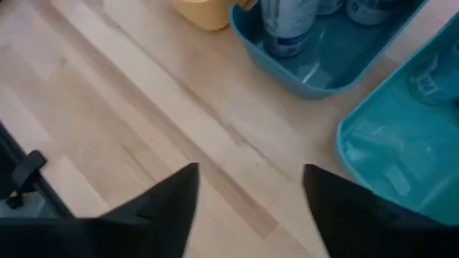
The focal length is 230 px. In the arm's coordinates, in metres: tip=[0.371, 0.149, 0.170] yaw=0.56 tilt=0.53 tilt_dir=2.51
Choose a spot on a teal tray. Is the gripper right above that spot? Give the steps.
Teal tray: at (397, 139)
Spot straight below the gripper: (270, 165)
Error right in the picture ≈ 0.142 m
Error up in the picture ≈ 0.028 m
Picture right, in the arm's axes = (cos(yaw), sin(yaw)) = (cos(0.56), sin(0.56)) = (0.847, 0.531)
Picture up, in the arm's axes = (-sin(yaw), cos(yaw)) = (-0.531, 0.847)
Move = error right * picture right + error up * picture up = 0.142 * (0.847, 0.531) + 0.028 * (-0.531, 0.847) = (0.105, 0.099) m
Target = tip + move = (0.371, 0.149) + (0.105, 0.099) = (0.476, 0.248) m
Length of the move = sqrt(0.105^2 + 0.099^2) = 0.144 m
Lined up (within 0.02 m)? 0.144 >= 0.02, so no
